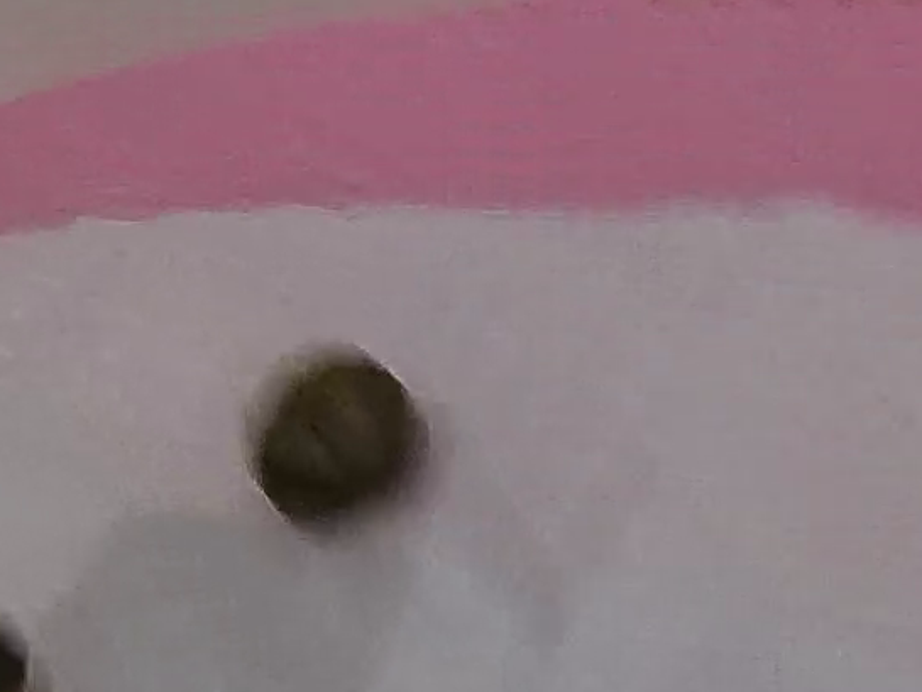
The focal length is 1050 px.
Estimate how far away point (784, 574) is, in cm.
19.5
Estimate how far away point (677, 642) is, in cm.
19.1
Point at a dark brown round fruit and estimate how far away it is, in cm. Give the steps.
Pixel: (340, 433)
Opposite edges: (254, 470), (411, 400)
Span in the image = √((411 - 254)² + (470 - 400)²) = 172 px
Physical span ≈ 4.1 cm
Distance = focal length · physical span / span in the image = 1050 · 4.1 / 172 = 25.0 cm
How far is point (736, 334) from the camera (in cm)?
24.7
